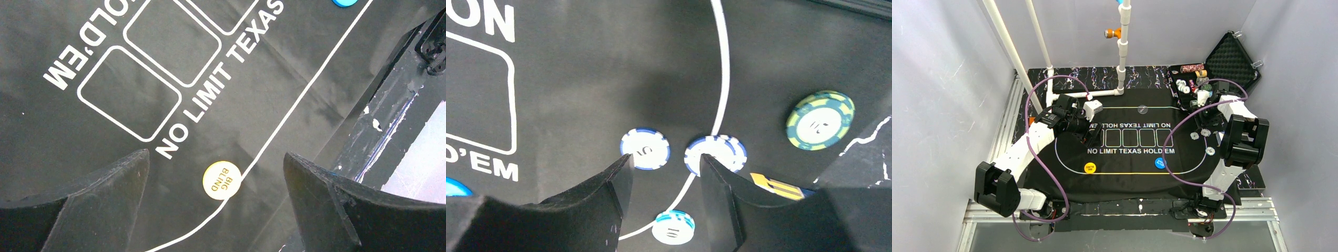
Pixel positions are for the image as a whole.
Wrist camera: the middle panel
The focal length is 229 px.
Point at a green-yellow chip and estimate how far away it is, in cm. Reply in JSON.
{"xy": [820, 120], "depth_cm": 15.0}
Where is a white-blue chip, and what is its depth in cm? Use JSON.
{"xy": [645, 148], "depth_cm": 18.3}
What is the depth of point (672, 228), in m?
0.221
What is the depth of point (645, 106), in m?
0.165
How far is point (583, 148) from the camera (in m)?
0.190
